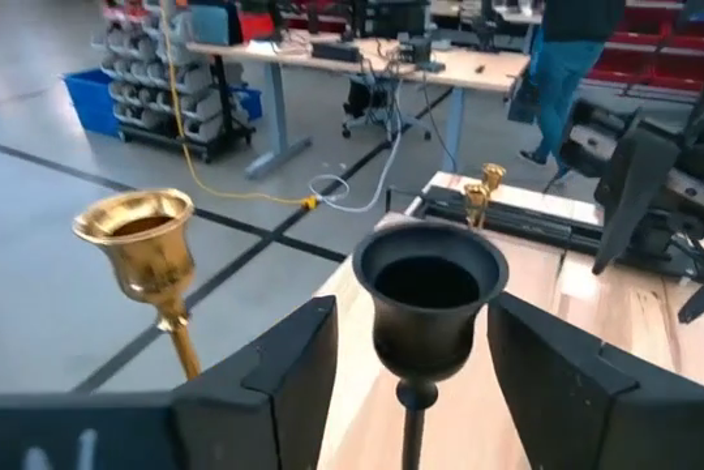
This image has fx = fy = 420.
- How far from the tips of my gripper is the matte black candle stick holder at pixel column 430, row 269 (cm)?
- 1.2 centimetres
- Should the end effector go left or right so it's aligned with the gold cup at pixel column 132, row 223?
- Left
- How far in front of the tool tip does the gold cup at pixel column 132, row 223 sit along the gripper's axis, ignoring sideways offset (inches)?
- 1.0 inches
